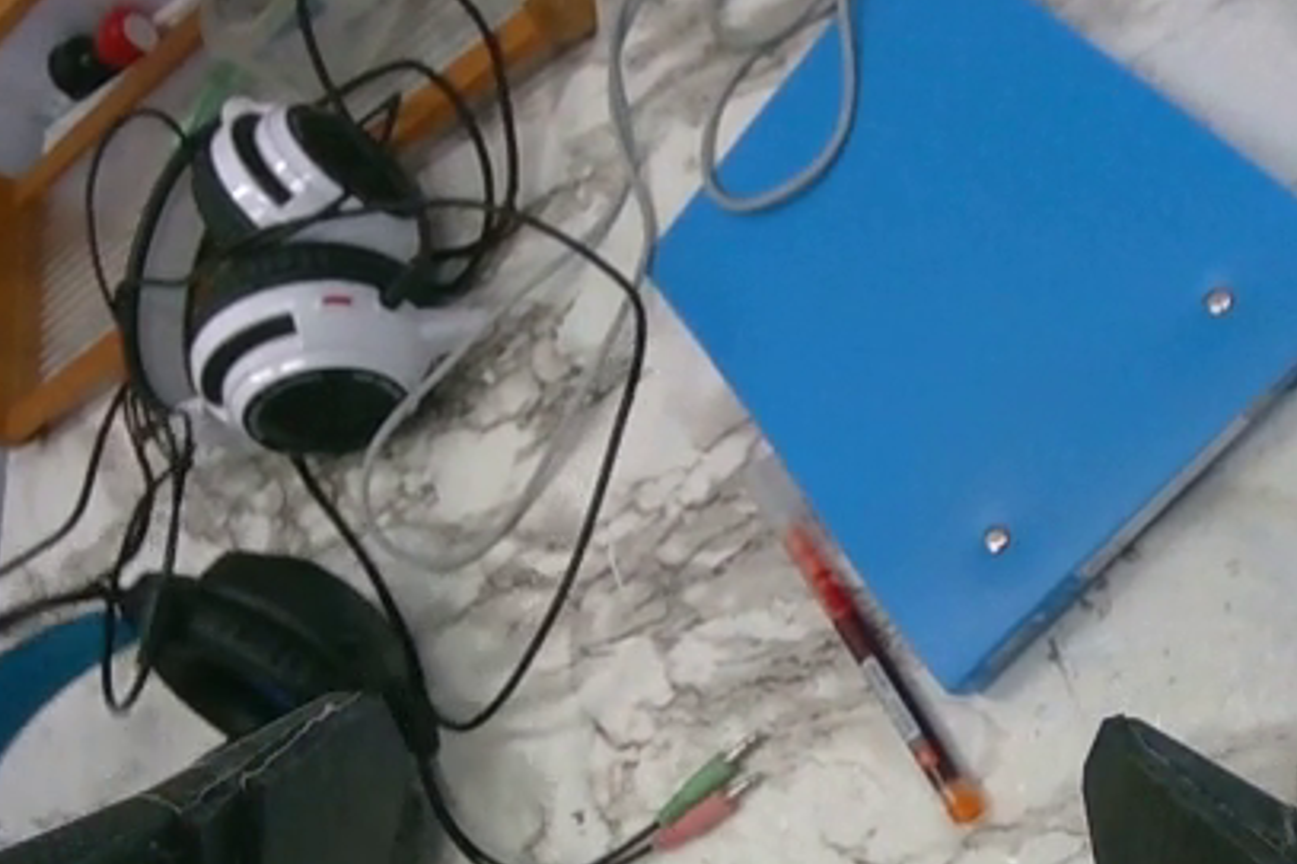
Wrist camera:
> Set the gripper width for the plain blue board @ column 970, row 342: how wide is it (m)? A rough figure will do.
roughly 0.16 m
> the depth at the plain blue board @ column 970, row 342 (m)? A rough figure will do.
roughly 0.38 m
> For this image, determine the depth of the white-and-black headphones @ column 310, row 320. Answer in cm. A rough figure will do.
roughly 48 cm
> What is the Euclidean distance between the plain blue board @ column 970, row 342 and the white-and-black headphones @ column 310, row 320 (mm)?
roughly 260 mm
